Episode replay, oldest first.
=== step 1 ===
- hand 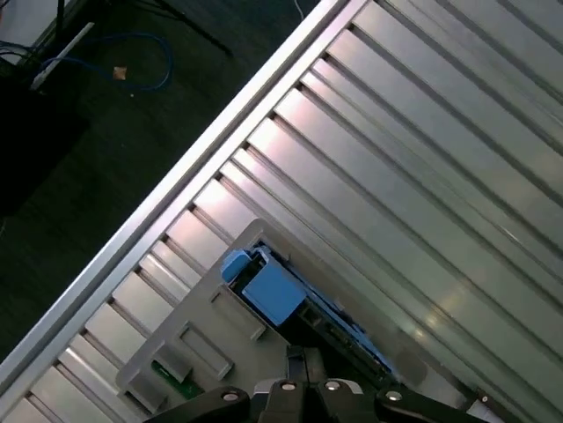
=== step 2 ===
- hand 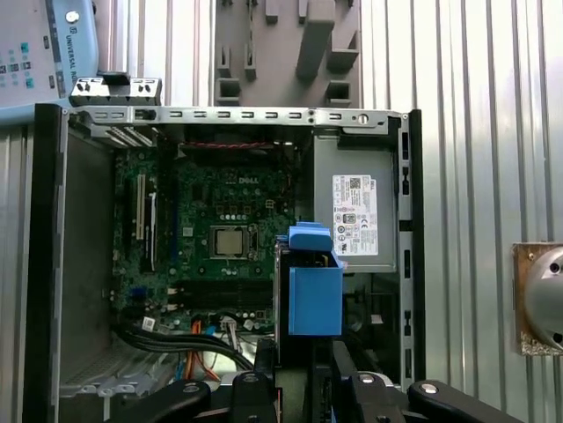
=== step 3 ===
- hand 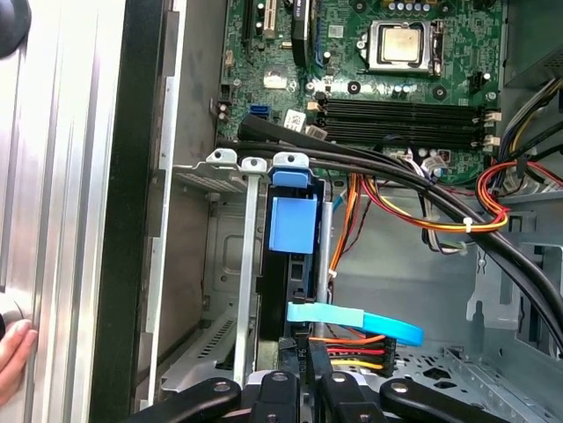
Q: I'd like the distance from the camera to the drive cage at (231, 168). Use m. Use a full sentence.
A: The drive cage at (231, 168) is at a depth of 0.184 m.
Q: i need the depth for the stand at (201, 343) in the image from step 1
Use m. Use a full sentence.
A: The stand at (201, 343) in the image from step 1 lies at roughly 0.315 m from the camera.
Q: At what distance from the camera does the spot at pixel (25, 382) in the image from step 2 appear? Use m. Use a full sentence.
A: The distance between the lens and the spot at pixel (25, 382) in the image from step 2 is 0.299 m.
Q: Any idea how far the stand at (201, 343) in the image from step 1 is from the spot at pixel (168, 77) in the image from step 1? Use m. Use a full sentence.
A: Going straight from the stand at (201, 343) in the image from step 1 to the spot at pixel (168, 77) in the image from step 1 covers 1.075 m.
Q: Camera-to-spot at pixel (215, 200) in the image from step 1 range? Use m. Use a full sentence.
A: The z-distance from the camera to the spot at pixel (215, 200) in the image from step 1 is 0.337 m.
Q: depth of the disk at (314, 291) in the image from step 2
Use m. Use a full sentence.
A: The depth at the disk at (314, 291) in the image from step 2 is 0.127 m.
